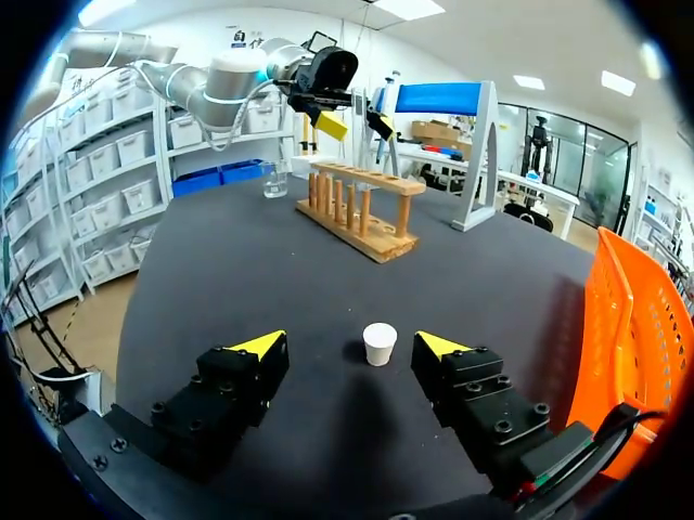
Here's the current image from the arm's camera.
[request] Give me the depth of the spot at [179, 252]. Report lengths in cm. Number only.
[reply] 27.1
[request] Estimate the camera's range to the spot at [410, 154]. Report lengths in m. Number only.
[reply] 2.100
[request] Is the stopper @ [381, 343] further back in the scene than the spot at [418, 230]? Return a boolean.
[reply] false
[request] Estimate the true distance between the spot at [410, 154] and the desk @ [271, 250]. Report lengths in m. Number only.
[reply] 2.186
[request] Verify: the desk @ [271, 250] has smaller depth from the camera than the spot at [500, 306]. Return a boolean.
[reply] false
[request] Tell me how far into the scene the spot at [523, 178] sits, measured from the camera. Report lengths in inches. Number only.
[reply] 59.3
